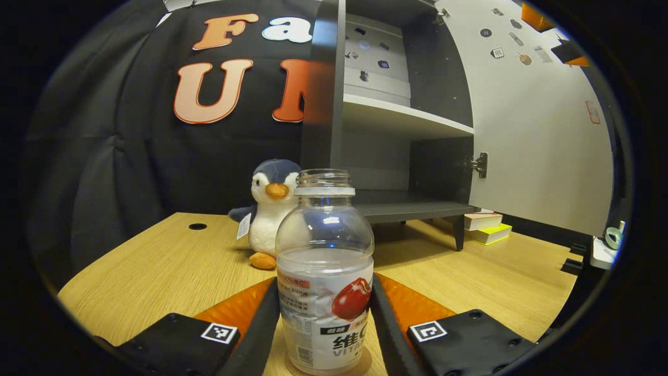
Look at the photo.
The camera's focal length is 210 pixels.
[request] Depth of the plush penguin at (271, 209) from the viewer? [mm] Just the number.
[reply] 350
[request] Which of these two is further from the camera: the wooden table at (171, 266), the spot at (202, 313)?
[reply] wooden table at (171, 266)
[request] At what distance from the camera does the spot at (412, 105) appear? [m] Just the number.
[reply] 0.614
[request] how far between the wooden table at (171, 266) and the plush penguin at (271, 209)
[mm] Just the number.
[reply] 248
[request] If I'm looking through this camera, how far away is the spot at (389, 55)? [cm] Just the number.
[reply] 58.9
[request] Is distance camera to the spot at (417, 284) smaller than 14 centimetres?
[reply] No
